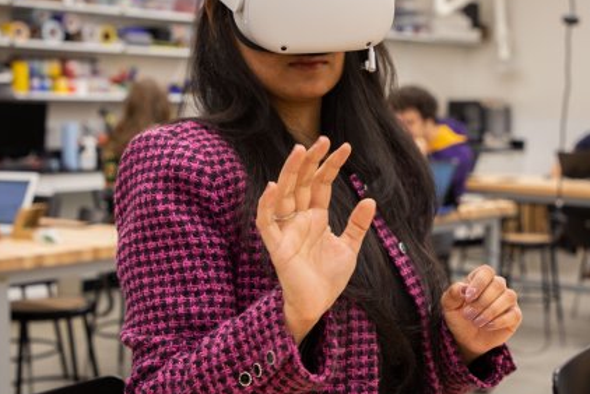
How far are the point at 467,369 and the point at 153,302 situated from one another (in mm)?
459

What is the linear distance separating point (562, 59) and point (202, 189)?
7554mm

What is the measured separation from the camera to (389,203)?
124 centimetres

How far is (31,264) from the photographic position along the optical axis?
2.93 m

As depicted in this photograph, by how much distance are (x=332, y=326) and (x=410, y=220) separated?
1.19ft

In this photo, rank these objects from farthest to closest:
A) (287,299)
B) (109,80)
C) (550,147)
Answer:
(550,147) > (109,80) > (287,299)

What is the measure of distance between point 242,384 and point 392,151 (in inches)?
20.2

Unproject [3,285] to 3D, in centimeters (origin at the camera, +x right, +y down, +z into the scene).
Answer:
(-90, 27, 288)

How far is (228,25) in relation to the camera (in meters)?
1.14

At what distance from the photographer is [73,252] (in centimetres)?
303

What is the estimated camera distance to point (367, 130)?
1261 millimetres

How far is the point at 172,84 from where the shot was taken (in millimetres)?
6897

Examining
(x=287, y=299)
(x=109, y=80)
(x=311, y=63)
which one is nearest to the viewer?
(x=287, y=299)

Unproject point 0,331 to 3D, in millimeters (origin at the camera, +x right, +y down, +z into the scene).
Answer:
(-896, 412, 2839)

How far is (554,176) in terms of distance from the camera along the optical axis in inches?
225

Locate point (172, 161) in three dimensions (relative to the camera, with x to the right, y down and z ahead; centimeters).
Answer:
(-14, -4, 104)

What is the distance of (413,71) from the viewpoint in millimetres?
8666

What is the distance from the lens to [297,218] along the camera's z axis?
2.95ft

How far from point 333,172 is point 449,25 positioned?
781 cm

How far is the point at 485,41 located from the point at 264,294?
26.8ft

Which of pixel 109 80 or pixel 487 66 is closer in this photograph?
pixel 109 80
